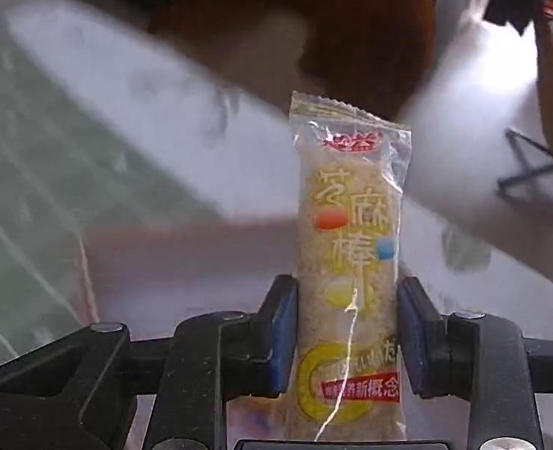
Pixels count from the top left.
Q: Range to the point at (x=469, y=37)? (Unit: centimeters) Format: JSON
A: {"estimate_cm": 331.7}
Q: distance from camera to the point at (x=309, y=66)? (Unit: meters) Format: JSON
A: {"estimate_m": 0.974}
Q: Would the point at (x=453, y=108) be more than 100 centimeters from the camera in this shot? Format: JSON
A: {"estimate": true}
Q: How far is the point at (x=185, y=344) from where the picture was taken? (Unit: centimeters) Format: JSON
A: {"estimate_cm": 9.4}
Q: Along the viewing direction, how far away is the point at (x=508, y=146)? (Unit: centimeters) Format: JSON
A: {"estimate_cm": 246.2}
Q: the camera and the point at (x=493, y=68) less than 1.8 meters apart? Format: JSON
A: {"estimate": false}
